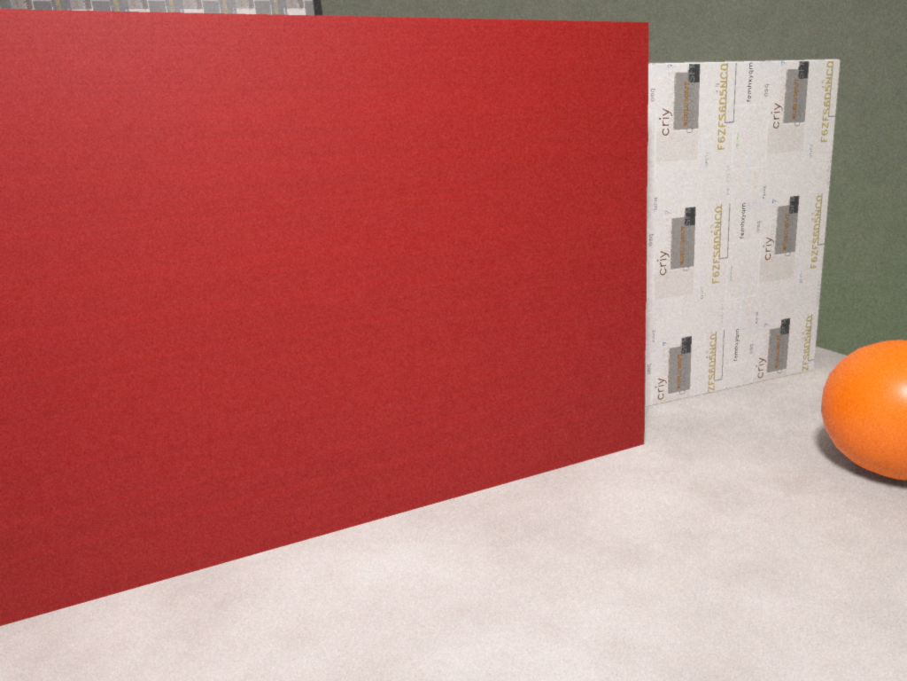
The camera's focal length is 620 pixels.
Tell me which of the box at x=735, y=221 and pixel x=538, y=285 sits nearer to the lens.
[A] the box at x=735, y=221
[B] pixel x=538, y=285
[B] pixel x=538, y=285
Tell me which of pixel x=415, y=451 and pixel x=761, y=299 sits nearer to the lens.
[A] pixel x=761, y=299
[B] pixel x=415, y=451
[B] pixel x=415, y=451
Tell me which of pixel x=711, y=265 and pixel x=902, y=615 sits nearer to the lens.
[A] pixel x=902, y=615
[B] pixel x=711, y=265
[A] pixel x=902, y=615
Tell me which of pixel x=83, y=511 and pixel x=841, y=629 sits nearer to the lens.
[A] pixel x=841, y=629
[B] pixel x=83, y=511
[A] pixel x=841, y=629
